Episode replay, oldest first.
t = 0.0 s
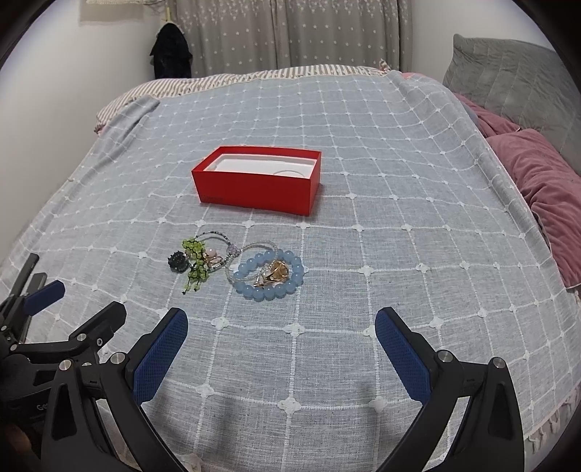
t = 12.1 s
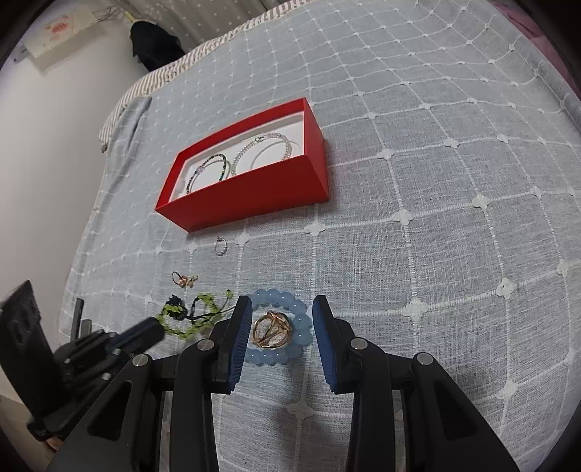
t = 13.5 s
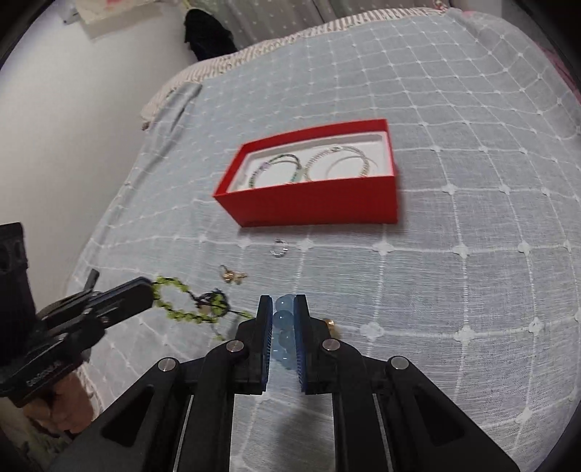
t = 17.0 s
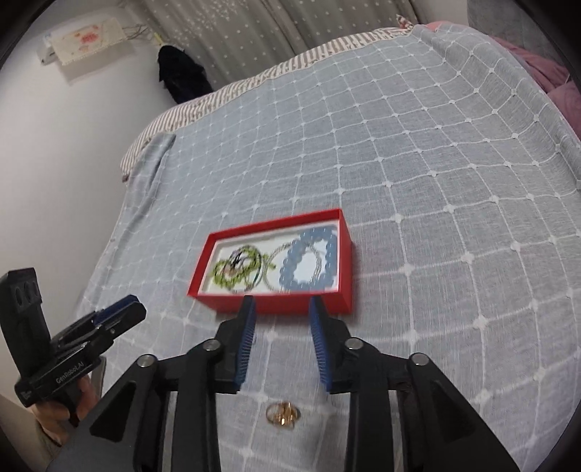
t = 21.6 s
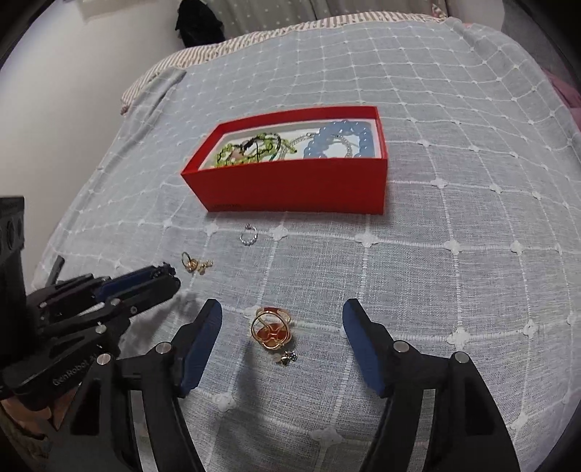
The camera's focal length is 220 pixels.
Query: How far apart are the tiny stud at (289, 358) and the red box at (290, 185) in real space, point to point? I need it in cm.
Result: 12.6
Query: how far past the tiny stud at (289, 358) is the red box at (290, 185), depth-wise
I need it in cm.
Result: 4.2
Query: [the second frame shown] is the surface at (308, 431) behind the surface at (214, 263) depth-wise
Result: no
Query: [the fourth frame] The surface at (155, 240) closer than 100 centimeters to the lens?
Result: yes
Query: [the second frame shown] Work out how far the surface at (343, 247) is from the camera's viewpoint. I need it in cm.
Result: 16.3
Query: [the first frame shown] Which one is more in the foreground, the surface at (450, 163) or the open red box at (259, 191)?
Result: open red box at (259, 191)
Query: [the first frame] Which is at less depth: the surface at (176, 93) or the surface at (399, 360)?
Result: surface at (399, 360)
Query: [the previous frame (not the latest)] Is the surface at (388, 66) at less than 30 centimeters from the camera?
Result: no
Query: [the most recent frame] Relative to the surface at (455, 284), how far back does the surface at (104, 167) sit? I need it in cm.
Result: 40.6
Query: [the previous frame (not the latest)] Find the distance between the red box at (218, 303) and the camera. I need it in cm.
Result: 24.2
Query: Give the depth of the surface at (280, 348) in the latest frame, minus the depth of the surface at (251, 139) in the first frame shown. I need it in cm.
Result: -39.6
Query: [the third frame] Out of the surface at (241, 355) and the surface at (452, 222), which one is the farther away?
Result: surface at (452, 222)
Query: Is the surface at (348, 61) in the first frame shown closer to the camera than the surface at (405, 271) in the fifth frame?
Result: no
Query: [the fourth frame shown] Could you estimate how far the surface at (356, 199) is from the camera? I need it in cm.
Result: 29.3
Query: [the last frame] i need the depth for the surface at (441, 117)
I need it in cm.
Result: 22.5
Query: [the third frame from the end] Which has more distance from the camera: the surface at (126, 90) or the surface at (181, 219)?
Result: surface at (126, 90)
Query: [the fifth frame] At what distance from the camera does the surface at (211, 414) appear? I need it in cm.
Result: 11.6
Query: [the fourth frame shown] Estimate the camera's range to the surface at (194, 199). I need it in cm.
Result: 54.9
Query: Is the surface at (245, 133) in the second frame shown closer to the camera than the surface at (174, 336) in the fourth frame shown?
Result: yes
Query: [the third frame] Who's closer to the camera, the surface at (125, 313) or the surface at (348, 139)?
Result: surface at (125, 313)
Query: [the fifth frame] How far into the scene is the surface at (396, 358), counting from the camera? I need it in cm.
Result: 6.6
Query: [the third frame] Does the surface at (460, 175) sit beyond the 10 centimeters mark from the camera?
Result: yes
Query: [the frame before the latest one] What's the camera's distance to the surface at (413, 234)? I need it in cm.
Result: 22.1
